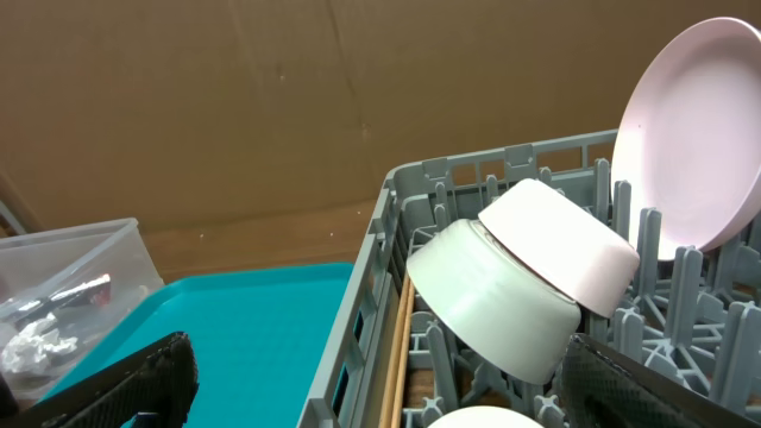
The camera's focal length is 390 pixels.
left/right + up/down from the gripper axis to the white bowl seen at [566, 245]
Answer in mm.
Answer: right by 118; down by 48
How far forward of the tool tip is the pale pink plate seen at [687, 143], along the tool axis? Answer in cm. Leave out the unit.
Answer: 23.6
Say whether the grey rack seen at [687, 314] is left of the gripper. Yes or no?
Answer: no
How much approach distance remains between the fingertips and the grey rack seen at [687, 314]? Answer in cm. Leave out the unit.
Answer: 12.8
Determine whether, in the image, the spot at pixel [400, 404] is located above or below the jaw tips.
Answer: below
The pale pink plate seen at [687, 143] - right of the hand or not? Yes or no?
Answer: yes
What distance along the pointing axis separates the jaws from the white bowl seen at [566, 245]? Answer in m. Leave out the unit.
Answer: 0.141
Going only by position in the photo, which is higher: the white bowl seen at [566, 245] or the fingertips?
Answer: the white bowl seen at [566, 245]
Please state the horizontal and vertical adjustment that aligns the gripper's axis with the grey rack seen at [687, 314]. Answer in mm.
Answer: right by 201; down by 92
